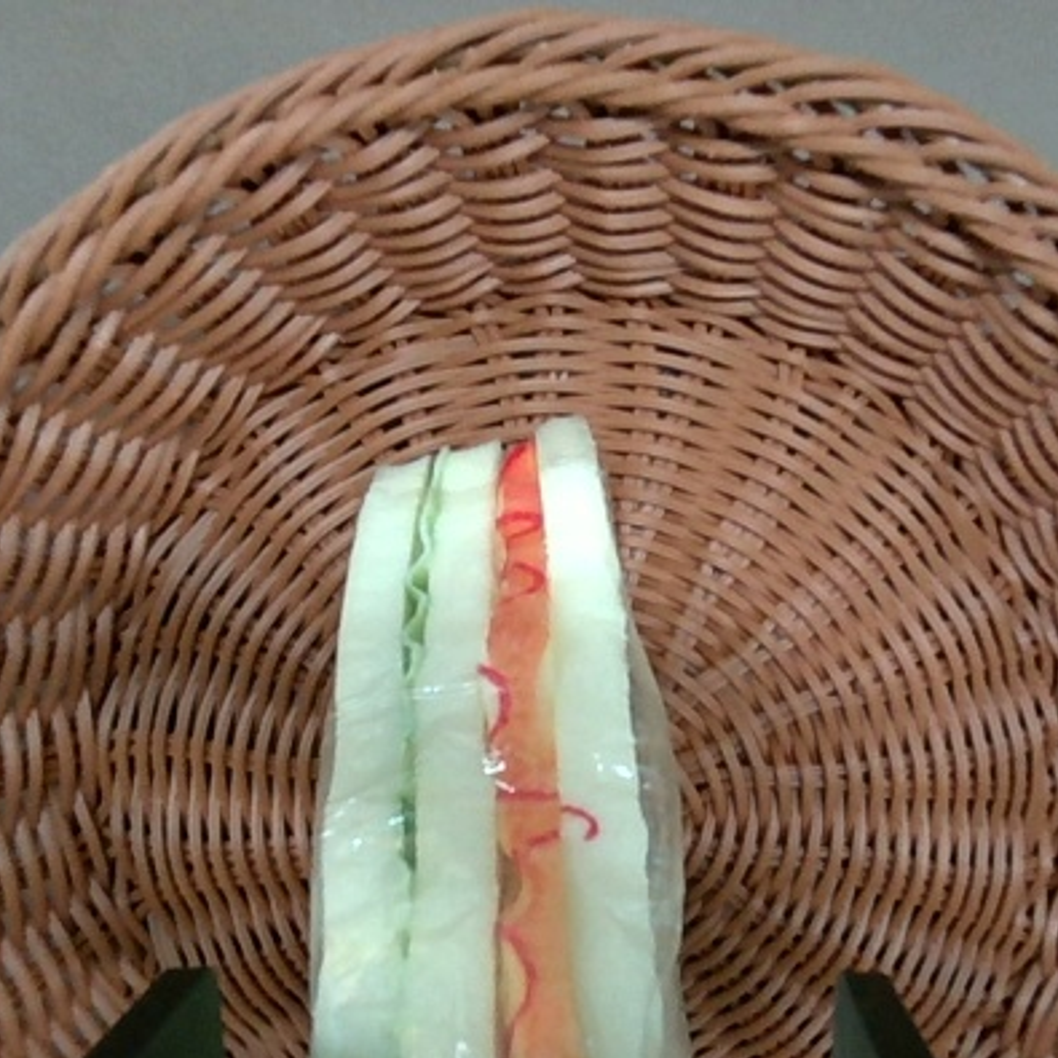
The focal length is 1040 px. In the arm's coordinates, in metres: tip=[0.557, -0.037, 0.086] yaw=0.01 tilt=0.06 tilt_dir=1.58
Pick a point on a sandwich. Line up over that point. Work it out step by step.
Sandwich: pixel (499, 885)
Spot straight below the gripper: (535, 989)
Offset right in the image: about -0.004 m
Offset up in the image: about 0.023 m
Image right, in the arm's axes = (cos(yaw), sin(yaw)) = (cos(0.01), sin(0.01)) = (1.000, 0.010)
Image up, in the arm's axes = (-sin(yaw), cos(yaw)) = (-0.010, 1.000)
Move = offset right * image right + offset up * image up = -0.004 * (1.000, 0.010) + 0.023 * (-0.010, 1.000) = (-0.004, 0.023) m
New position = tip + move = (0.557, -0.037) + (-0.004, 0.023) = (0.553, -0.014) m
Distance to move = sqrt((-0.004)^2 + 0.023^2) = 0.023 m
Lined up already (within 0.02 m)? 0.023 >= 0.02, so no
